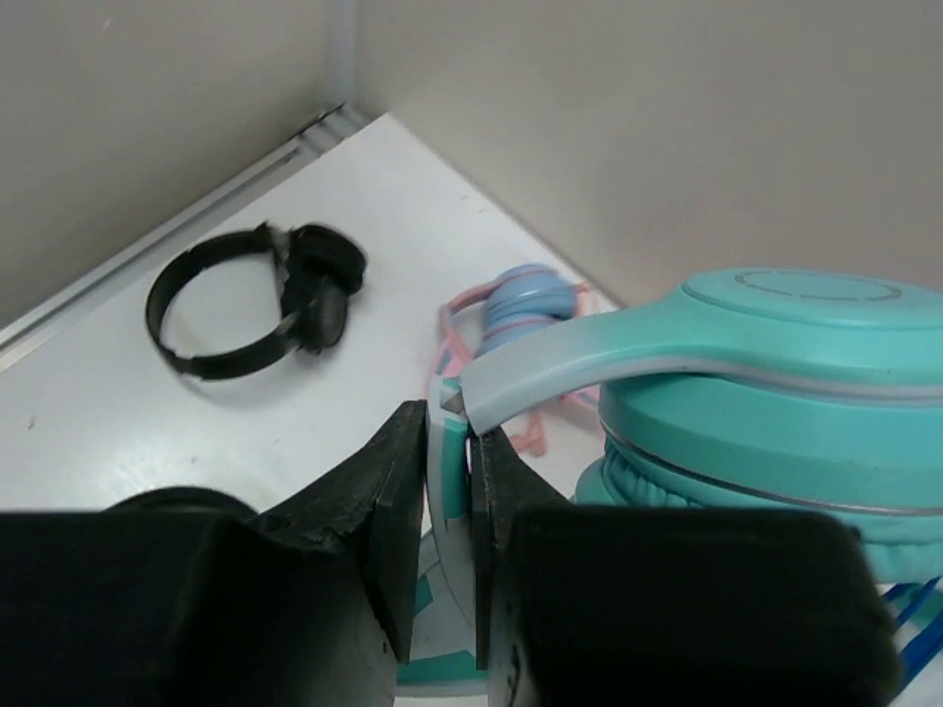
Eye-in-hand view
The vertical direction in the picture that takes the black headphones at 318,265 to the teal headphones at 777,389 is down.
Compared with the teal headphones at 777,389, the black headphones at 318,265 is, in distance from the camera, farther.
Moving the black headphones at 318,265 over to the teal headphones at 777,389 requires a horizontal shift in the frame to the right.
